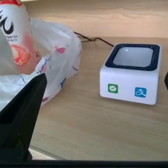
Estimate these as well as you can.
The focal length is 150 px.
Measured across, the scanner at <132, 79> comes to 9 centimeters.
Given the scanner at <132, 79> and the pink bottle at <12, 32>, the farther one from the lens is the pink bottle.
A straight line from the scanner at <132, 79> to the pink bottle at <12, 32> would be 27 centimeters long.
